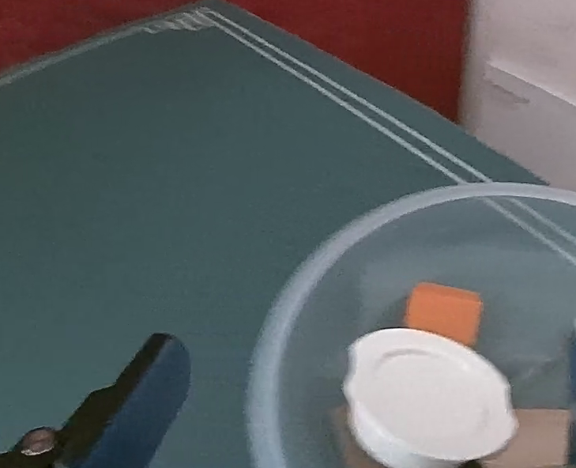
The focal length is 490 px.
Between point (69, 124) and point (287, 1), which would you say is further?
point (287, 1)

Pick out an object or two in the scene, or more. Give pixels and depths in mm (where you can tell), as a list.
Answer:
- teal table (27, 212): 283 mm
- white lid (426, 398)
- clear plastic bowl (295, 322)

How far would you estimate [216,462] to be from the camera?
0.536 feet

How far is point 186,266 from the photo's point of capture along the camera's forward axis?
236 millimetres

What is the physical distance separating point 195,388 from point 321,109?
0.215 m

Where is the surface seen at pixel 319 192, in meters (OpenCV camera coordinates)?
(0.017, -0.023, 0.266)

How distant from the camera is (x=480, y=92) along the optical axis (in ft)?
3.124

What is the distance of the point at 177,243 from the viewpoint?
249 millimetres

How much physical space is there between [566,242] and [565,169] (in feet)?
2.513

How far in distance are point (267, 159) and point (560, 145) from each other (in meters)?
0.781

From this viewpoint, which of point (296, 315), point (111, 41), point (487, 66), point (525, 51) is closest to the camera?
point (296, 315)

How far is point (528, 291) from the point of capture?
206 mm

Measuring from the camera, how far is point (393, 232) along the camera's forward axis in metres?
0.224

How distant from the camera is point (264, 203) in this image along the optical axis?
264 millimetres

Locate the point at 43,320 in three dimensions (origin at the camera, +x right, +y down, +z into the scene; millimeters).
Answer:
(-124, 44, 220)

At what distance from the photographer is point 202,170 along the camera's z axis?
11.56 inches

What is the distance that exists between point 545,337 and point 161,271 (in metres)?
0.182

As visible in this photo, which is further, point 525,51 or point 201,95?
point 525,51
